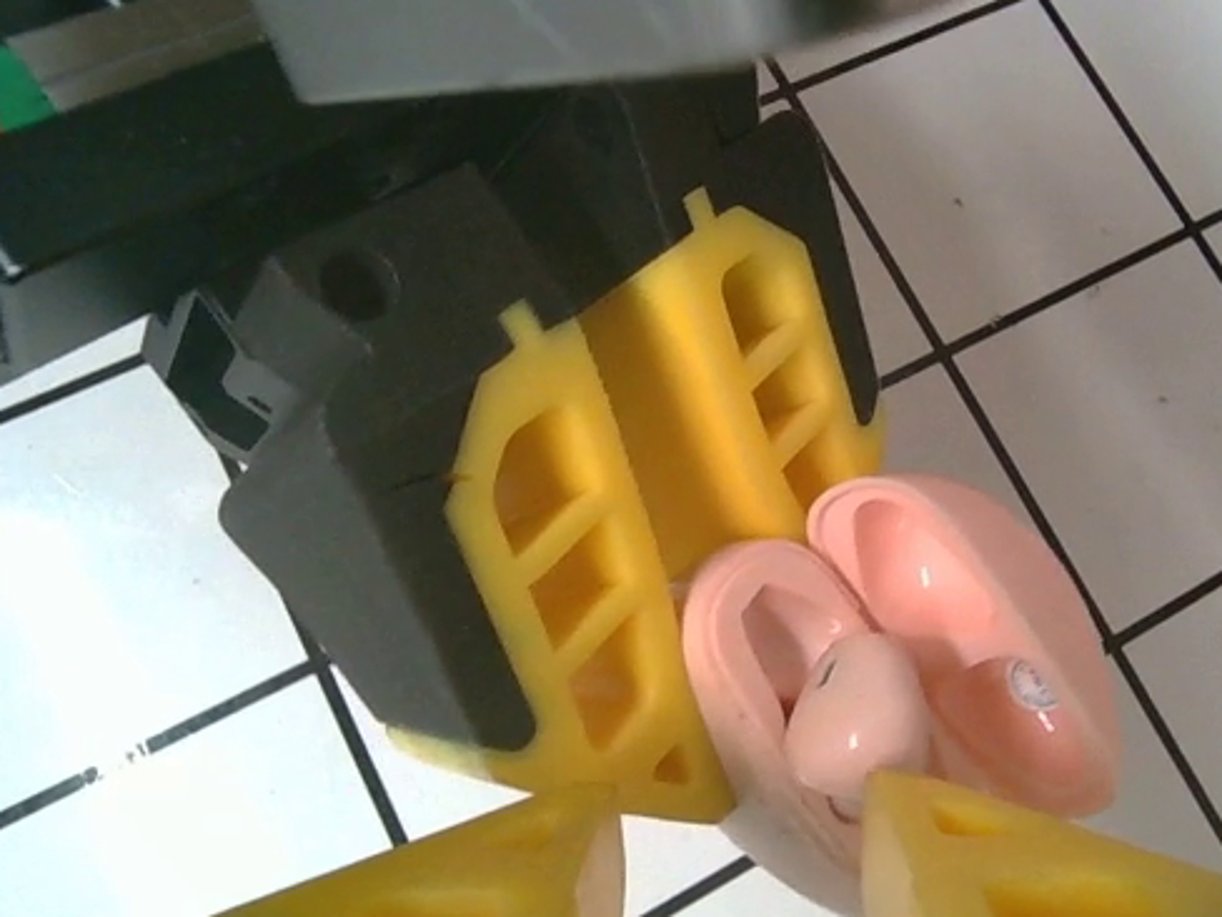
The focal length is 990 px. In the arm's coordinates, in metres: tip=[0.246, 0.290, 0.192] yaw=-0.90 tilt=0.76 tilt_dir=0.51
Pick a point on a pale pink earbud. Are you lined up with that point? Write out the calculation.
Pale pink earbud: at (860, 717)
Going straight down, the gripper lands at: (717, 818)
Error right in the picture ≈ 0.014 m
Error up in the picture ≈ 0.010 m
Picture right, in the arm's axes = (cos(yaw), sin(yaw)) = (cos(-0.90), sin(-0.90)) = (0.622, -0.783)
Picture up, in the arm's axes = (-sin(yaw), cos(yaw)) = (0.783, 0.622)
Move = error right × picture right + error up × picture up = 0.014 × (0.622, -0.783) + 0.010 × (0.783, 0.622) = (0.017, -0.005) m
Goal = tip + move = (0.246, 0.290) + (0.017, -0.005) = (0.263, 0.285) m
Length of the move = √(0.017² + (-0.005)²) = 0.018 m
Lined up (within 0.02 m)? 0.018 < 0.02, so yes
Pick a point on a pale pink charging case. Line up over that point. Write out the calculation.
Pale pink charging case: at (915, 559)
Going straight down, the gripper lands at: (717, 818)
Error right in the picture ≈ 0.021 m
Error up in the picture ≈ 0.027 m
Picture right, in the arm's axes = (cos(yaw), sin(yaw)) = (cos(-0.90), sin(-0.90)) = (0.622, -0.783)
Picture up, in the arm's axes = (-sin(yaw), cos(yaw)) = (0.783, 0.622)
Move = error right × picture right + error up × picture up = 0.021 × (0.622, -0.783) + 0.027 × (0.783, 0.622) = (0.034, 0.000) m
Goal = tip + move = (0.246, 0.290) + (0.034, 0.000) = (0.280, 0.290) m
Length of the move = √(0.034² + 0.000²) = 0.034 m
Lined up already (within 0.02 m)? 0.034 ≥ 0.02, so no
